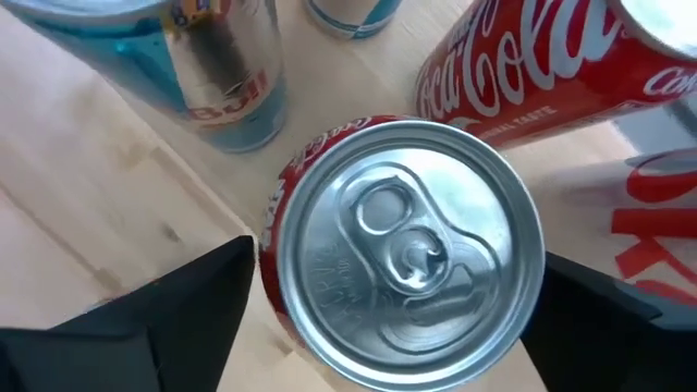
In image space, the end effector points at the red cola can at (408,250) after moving up.
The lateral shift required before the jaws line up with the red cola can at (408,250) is 0.002 meters to the right.
